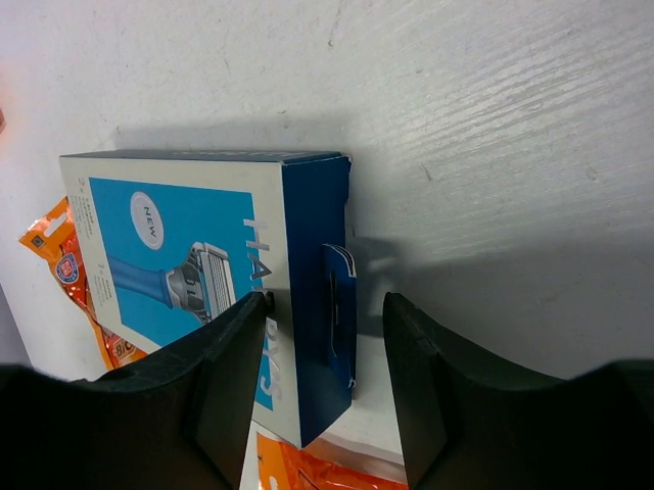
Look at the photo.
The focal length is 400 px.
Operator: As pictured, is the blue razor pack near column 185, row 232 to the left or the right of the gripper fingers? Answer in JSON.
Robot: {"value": "left"}
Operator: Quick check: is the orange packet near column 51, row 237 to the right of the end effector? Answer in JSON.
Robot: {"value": false}
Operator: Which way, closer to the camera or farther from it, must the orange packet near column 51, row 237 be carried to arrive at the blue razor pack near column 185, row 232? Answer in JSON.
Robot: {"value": "closer"}
